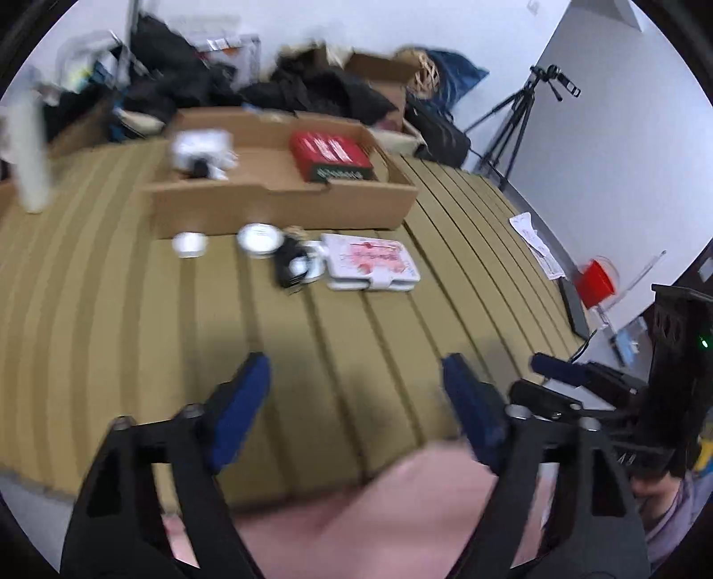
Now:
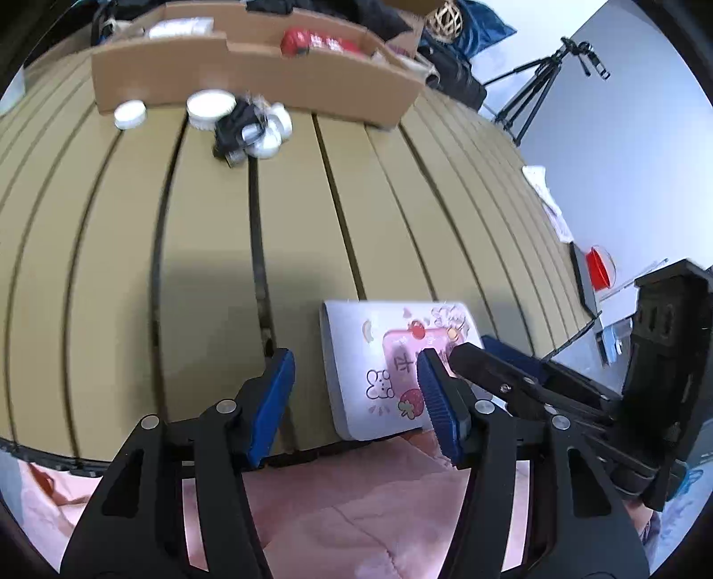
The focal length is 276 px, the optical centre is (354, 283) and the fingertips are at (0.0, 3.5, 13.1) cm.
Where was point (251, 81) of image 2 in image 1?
[286, 212]
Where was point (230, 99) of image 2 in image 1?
[276, 234]
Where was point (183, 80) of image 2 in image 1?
[230, 214]
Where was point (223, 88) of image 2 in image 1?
[267, 222]
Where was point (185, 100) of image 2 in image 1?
[235, 232]
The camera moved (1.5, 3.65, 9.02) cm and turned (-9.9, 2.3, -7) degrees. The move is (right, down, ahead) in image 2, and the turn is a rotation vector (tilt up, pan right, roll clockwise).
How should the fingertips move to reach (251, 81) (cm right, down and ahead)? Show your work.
Match in image 1: (286, 212)
Lens distortion: too large to triangulate
Depth ≈ 16.8 cm
Right of the camera ≈ -8.4 cm
Down from the camera ≈ -16.6 cm
From the fingertips = (right, down, depth) - fingertips = (-8.4, -16.6, 16.8) - (0.0, 3.5, 13.1) = (-8.4, -20.1, 3.7) cm
Between the fingers? no
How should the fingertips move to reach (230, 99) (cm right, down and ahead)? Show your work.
Match in image 1: (276, 234)
Lens distortion: too large to triangulate
Depth ≈ 16.8 cm
Right of the camera ≈ -10.0 cm
Down from the camera ≈ -14.9 cm
From the fingertips = (right, down, depth) - fingertips = (-10.0, -14.9, 16.8) - (0.0, 3.5, 13.1) = (-10.0, -18.4, 3.7) cm
Between the fingers? no
